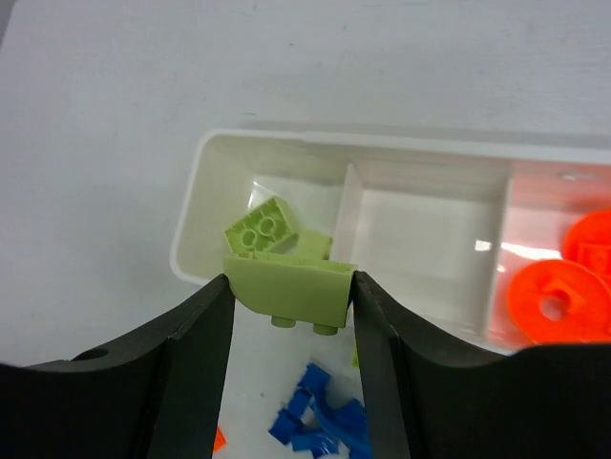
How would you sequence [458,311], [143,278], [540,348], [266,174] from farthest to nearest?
[143,278]
[266,174]
[458,311]
[540,348]

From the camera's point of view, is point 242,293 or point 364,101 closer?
point 242,293

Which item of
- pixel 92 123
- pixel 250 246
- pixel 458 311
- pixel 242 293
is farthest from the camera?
pixel 92 123

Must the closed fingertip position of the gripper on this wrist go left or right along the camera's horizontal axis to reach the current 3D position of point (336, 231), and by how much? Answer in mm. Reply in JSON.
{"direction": "right", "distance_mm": 22}

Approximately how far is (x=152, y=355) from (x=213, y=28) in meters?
0.34

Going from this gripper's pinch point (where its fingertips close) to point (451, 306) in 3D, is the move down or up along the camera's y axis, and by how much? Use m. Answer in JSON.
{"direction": "down", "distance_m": 0.025}

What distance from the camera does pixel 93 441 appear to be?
0.05 m

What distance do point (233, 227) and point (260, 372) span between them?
0.10m

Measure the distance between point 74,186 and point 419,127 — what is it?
0.33 metres

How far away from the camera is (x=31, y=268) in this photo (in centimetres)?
37.9

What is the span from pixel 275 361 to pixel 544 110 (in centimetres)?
23.7

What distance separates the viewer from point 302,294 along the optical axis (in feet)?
0.44

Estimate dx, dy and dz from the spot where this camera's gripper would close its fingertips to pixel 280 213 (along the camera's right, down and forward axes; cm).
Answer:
(-1.3, -3.2, 10.6)

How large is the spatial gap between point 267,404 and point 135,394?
0.22m

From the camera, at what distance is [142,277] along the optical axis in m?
0.32

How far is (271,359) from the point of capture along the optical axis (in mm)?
265

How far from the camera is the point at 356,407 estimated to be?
235mm

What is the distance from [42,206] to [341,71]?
0.33m

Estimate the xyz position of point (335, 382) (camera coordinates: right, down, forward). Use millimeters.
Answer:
(18, 98, 246)

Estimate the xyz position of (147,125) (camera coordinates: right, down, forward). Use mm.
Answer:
(-150, -100, 351)

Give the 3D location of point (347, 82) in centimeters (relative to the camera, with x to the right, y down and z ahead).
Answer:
(3.0, -11.1, 28.0)

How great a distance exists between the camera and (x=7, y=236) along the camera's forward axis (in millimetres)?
403

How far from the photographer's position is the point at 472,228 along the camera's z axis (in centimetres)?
22.7

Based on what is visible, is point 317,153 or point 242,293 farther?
point 317,153

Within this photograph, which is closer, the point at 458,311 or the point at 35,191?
the point at 458,311

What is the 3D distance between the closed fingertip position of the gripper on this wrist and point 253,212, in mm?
118

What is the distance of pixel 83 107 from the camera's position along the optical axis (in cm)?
39.1
